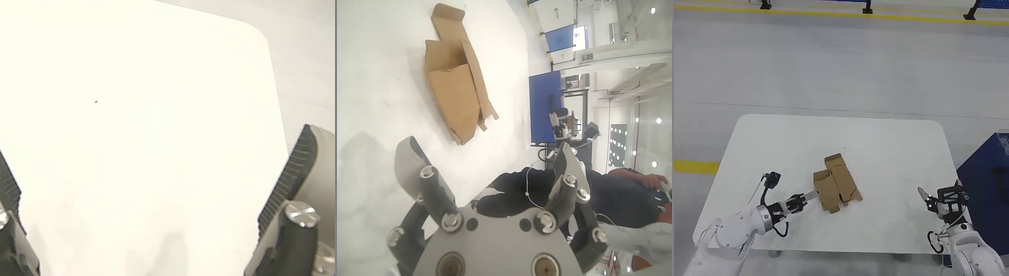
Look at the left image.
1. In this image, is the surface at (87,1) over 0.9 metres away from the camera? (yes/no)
no
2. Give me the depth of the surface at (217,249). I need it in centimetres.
roughly 25.6 centimetres
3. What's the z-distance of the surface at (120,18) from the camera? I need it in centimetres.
roughly 42.7 centimetres
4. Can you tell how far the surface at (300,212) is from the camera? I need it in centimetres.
roughly 7.9 centimetres
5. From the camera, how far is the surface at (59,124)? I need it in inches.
roughly 11.5 inches
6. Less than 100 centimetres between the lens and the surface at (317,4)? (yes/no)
no
